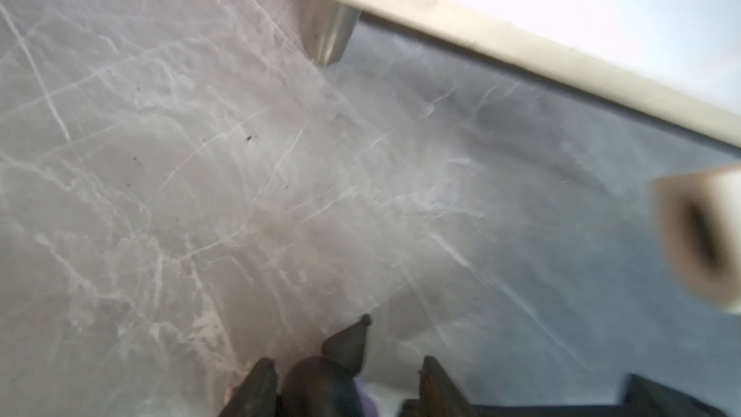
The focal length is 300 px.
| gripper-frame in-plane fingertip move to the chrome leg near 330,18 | left 0.01 meters, then up 0.09 meters |
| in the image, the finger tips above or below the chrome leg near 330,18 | below |
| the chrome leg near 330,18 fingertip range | 0.13 meters |
